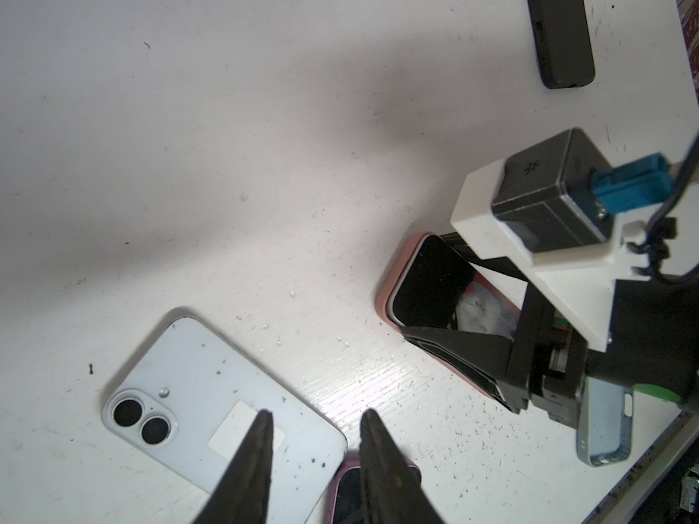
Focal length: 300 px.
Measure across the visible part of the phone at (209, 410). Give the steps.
Actual size ≈ 14.4 cm
Edge pixels: (137, 363), (326, 487)
Size in the image = √((326 − 137)² + (487 − 363)²) = 226 px
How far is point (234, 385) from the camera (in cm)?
18.4
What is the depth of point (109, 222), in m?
0.171
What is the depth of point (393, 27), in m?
0.242
